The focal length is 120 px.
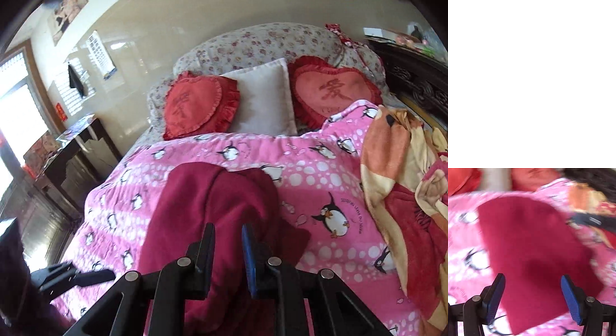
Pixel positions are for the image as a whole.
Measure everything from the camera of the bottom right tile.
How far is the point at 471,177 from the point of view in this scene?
0.448 meters

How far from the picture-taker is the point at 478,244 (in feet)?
0.757

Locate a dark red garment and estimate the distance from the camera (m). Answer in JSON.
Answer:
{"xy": [530, 246], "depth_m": 0.246}

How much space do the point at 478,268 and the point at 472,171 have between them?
1.744 feet

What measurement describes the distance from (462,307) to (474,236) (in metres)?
0.199

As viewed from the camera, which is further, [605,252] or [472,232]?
[605,252]

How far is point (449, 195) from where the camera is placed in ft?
1.392

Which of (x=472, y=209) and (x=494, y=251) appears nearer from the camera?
(x=494, y=251)

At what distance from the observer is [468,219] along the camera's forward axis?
0.264 metres

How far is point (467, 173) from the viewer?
1.399ft

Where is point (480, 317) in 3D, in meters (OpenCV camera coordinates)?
(-0.034, 0.043, 0.062)

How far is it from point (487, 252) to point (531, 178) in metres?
0.668

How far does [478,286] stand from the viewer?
209mm

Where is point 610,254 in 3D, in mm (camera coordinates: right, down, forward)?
(284, 12, 356)

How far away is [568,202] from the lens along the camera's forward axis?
1.429 feet

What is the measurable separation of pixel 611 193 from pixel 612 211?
1.726 feet

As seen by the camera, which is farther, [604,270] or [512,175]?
[512,175]

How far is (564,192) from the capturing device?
0.462m
